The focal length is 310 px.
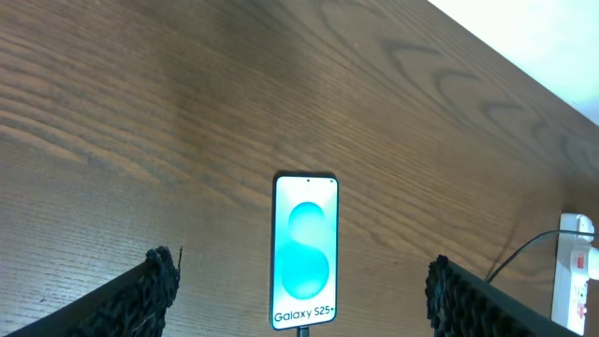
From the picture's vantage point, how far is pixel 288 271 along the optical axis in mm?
310

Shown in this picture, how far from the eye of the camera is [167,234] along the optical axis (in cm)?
27.2

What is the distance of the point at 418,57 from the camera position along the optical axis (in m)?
0.418

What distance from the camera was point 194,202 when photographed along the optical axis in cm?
28.4

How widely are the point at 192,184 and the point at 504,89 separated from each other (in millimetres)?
509

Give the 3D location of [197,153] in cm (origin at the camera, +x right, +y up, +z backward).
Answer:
(-9.9, 1.4, -28.7)

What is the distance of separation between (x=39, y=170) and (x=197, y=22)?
0.611ft

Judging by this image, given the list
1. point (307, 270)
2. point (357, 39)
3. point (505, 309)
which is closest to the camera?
point (505, 309)

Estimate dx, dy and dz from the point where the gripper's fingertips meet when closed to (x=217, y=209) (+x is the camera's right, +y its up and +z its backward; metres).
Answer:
(-0.080, -0.005, -0.197)

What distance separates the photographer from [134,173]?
264 millimetres

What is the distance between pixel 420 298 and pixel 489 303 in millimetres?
370

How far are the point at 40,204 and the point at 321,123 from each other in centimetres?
26.5

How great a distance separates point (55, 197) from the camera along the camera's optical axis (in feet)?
0.786

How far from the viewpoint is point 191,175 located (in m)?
0.284

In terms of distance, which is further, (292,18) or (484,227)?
(484,227)

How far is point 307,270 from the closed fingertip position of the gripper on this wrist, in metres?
0.236

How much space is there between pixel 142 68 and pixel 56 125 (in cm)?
8.3

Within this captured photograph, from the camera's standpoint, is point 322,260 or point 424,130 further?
point 424,130

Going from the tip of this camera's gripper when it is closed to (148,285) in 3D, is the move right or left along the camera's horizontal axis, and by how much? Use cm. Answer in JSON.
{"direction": "left", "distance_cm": 4.2}

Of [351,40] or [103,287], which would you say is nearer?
[103,287]

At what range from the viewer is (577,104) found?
0.579 metres

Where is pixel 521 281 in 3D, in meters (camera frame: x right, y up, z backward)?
(0.356, -0.182, -0.487)

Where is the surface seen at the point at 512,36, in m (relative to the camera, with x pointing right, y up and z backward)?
(0.323, 0.202, -0.461)

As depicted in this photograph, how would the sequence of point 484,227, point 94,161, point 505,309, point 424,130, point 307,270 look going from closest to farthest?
point 505,309 → point 94,161 → point 307,270 → point 424,130 → point 484,227

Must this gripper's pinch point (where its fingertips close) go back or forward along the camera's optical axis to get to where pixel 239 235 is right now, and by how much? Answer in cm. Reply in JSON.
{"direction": "forward", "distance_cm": 20.4}

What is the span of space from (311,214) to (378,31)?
252mm

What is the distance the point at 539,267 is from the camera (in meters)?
0.510
